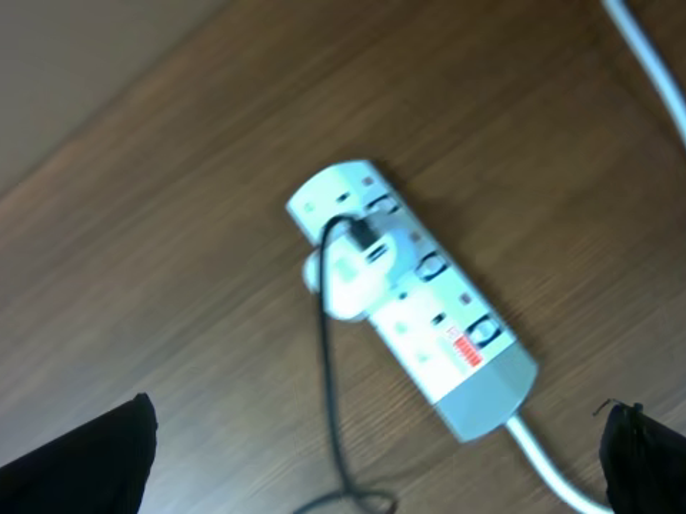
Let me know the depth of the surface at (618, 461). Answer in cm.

8.5 centimetres or so.

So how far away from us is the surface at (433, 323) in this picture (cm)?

It's about 29.2 centimetres away.

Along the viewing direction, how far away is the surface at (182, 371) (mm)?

Close to 359 millimetres.

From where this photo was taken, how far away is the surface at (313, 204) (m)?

The depth is 0.333 metres.

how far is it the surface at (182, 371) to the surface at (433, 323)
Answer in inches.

Roughly 7.7 inches.

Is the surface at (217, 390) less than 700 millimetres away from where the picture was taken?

Yes

